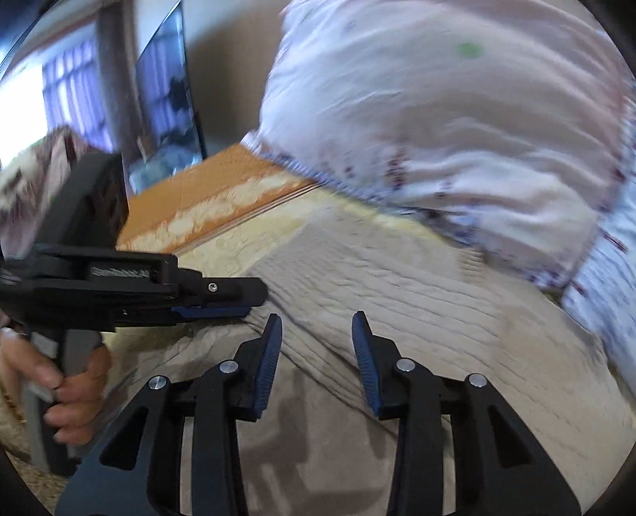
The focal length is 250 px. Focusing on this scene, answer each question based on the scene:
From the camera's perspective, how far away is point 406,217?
0.270 metres

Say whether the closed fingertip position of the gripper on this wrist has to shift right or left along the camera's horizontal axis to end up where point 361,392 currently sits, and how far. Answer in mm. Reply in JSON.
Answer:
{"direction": "right", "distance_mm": 28}

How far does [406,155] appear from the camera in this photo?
23.0 centimetres

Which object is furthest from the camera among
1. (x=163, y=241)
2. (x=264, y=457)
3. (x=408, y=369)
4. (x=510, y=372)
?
(x=163, y=241)

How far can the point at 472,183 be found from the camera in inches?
7.69

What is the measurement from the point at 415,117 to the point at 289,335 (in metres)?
0.230

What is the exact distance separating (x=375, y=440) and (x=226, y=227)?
10.44 inches

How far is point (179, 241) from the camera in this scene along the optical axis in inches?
10.50

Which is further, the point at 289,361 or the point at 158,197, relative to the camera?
the point at 158,197

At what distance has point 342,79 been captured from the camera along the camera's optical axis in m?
0.220

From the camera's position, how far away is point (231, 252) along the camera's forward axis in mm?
247

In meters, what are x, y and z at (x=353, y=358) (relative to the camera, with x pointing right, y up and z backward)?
(0.025, -0.070, -0.158)

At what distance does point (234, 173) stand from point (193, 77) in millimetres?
541

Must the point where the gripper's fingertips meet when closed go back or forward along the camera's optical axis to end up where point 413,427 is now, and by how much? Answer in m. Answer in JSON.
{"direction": "back", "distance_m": 0.080}

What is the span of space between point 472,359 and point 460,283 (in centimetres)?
7.5

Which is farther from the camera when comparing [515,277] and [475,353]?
[515,277]

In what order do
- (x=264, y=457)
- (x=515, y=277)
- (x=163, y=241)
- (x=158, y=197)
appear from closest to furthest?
1. (x=264, y=457)
2. (x=515, y=277)
3. (x=163, y=241)
4. (x=158, y=197)

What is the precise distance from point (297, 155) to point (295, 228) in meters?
0.134

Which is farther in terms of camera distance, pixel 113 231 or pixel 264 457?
pixel 113 231

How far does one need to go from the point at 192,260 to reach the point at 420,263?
0.234m

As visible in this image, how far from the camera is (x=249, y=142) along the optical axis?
0.470 metres

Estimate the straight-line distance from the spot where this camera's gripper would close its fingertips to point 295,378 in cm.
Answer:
5.1

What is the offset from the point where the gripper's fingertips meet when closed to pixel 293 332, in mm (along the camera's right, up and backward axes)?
(-19, -18, -43)

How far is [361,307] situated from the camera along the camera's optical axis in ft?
0.617

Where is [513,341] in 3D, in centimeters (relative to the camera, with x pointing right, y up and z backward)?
(16.9, -7.2, -15.2)

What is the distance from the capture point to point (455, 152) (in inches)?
7.86

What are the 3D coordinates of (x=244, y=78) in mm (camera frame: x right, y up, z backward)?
(-216, 530, -558)
